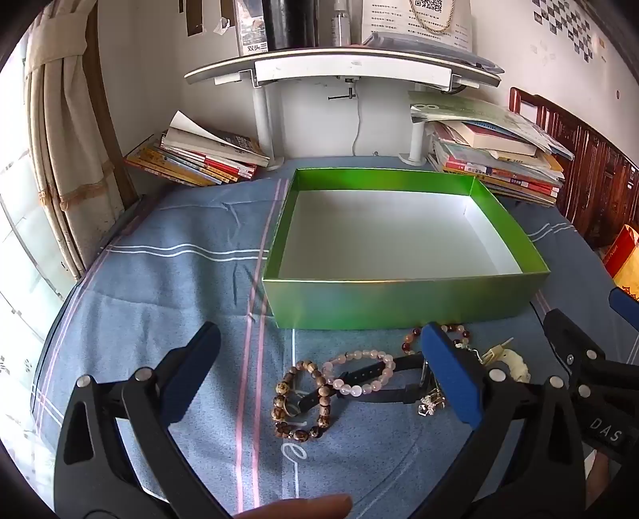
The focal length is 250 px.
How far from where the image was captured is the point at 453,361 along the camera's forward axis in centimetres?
7.3

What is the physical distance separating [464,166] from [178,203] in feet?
1.868

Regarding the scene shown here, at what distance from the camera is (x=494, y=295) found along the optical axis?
182mm

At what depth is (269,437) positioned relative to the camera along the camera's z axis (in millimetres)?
152

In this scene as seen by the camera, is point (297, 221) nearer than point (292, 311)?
No

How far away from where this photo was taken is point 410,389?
167 millimetres

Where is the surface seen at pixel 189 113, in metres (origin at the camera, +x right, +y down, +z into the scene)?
(-0.327, -0.353, 0.484)

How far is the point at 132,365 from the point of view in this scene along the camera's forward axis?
18.9 centimetres

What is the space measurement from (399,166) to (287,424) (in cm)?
53.4

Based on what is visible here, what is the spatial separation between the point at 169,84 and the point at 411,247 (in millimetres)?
657

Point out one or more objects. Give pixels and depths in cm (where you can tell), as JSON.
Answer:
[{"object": "blue cloth", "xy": [167, 279], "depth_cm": 28.4}, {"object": "green box", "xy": [399, 303], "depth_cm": 19.1}, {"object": "pink bracelet", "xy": [359, 371]}, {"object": "brown bracelet", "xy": [303, 399]}]

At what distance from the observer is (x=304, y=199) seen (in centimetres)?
34.8

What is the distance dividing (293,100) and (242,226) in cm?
34.8

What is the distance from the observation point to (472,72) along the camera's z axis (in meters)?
0.218

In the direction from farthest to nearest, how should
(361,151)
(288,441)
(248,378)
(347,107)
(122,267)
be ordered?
(361,151) → (347,107) → (122,267) → (248,378) → (288,441)

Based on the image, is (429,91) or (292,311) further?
(429,91)

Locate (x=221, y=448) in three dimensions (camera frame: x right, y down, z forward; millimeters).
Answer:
(-79, 159, 140)

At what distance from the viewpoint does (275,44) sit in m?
0.234
